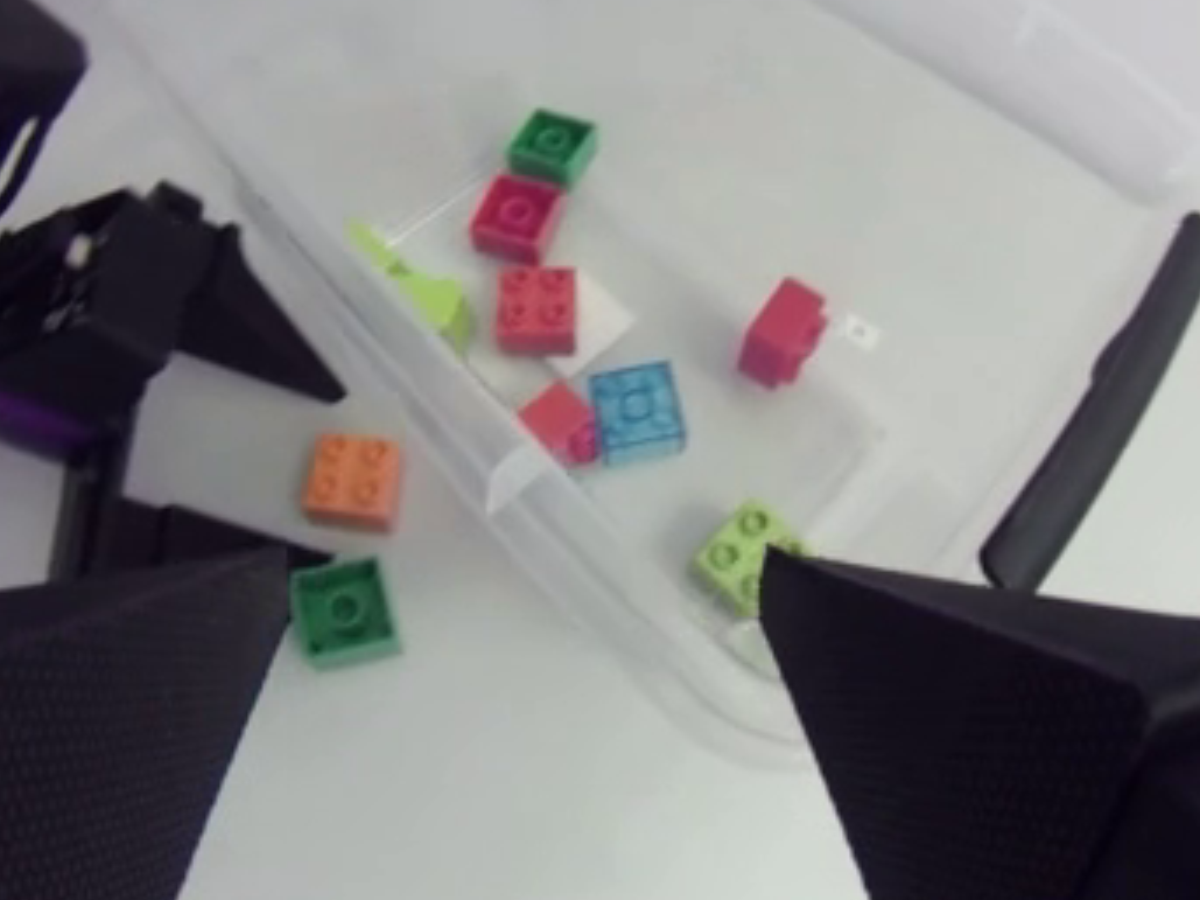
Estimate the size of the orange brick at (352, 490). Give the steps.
True size ≈ 3.4 cm
Edge pixels: (347, 527), (360, 437)
Apparent size = √((360 - 347)² + (527 - 437)²) = 91 px
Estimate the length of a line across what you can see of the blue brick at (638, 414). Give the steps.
True size ≈ 3.4 cm
Edge pixels: (629, 370), (647, 456)
Apparent size = √((647 - 629)² + (456 - 370)²) = 88 px
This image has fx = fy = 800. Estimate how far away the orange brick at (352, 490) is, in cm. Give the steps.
Distance = focal length × true size / apparent size = 800 × 3.4 / 91 = 29.9 cm
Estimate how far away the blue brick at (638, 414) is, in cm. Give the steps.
Distance = focal length × true size / apparent size = 800 × 3.4 / 88 = 30.9 cm
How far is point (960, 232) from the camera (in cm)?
25.5
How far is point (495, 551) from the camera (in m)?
0.290
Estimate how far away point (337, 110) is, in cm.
31.2
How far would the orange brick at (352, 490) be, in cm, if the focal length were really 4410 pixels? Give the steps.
Distance = focal length × true size / apparent size = 4410 × 3.4 / 91 = 164.8 cm
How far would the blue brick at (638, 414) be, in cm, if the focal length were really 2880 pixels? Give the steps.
Distance = focal length × true size / apparent size = 2880 × 3.4 / 88 = 111.3 cm
